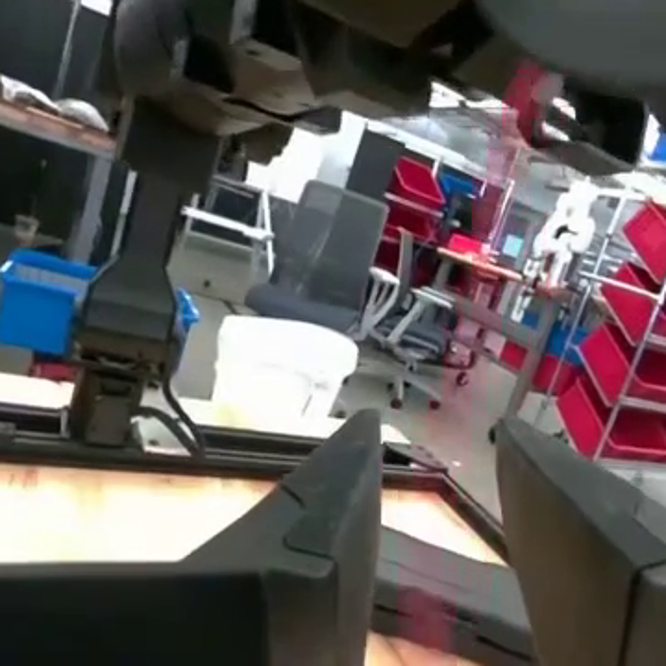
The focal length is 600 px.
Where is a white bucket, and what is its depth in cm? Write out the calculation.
Location: (285, 363)
Opposite edges: (217, 361), (346, 376)
Size in the image = √((346 - 217)² + (376 - 361)²) = 130 px
Real size ≈ 37.9 cm
Depth = focal length × real size / size in the image = 600 × 37.9 / 130 = 174.9 cm
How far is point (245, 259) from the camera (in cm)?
421.2
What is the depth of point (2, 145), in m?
2.63
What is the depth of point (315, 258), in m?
2.96
